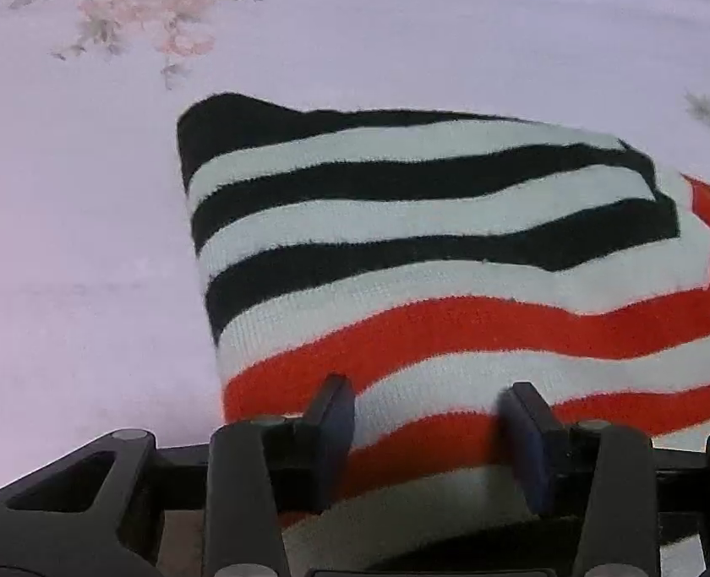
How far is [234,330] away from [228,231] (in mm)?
37

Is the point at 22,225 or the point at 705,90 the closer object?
the point at 22,225

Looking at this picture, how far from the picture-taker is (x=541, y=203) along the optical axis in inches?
8.34

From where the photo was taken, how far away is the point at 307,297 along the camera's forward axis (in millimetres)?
169

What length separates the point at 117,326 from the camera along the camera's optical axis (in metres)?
0.201

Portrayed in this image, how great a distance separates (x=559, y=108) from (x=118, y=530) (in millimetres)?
314

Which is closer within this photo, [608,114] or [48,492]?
[48,492]

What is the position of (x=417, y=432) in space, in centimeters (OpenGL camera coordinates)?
(1.4, -3.2, -13.8)

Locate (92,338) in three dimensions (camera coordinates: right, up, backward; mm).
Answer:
(-87, -17, -197)

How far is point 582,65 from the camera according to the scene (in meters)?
0.360

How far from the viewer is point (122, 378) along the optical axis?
0.189m

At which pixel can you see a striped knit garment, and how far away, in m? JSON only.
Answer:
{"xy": [450, 269], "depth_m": 0.177}

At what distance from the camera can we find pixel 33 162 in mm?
244

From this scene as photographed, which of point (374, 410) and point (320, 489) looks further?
point (374, 410)

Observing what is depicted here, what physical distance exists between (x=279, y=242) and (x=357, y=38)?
20.4 cm

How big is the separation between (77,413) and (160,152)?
125 millimetres

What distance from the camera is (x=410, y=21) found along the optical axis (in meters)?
0.360

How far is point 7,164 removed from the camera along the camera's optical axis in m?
0.241
